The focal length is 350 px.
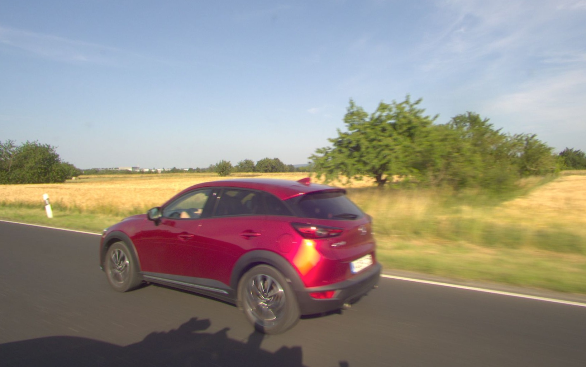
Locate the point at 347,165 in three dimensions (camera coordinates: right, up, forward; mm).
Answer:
(3037, 994, 19477)

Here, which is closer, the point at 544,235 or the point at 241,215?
the point at 241,215

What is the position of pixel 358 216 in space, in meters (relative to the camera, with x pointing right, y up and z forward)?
(0.63, -0.30, 3.32)

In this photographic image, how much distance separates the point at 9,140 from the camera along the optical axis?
61.6 meters

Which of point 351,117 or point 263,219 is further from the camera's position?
point 351,117

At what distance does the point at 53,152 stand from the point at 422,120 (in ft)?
230

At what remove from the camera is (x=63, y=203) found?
19.3 meters

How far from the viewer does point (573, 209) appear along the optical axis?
12.6m

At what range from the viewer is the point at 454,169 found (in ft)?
53.7

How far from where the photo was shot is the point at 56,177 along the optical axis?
65505mm

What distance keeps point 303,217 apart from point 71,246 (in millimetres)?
7149

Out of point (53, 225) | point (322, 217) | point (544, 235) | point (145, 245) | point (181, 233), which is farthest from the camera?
point (53, 225)

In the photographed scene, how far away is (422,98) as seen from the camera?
17.4 m

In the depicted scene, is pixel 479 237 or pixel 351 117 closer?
pixel 479 237

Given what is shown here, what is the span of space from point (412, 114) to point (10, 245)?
53.2ft

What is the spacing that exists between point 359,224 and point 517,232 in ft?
24.2

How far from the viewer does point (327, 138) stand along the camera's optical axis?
19.1 m

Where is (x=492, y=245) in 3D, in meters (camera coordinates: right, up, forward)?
(4.67, -1.39, 8.07)

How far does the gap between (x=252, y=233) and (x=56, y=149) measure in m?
76.2

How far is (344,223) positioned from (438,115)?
62.6 ft

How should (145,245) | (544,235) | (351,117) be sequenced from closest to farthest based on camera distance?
(145,245)
(544,235)
(351,117)

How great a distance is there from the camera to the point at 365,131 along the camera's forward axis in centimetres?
1867

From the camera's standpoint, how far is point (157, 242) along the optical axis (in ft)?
14.3
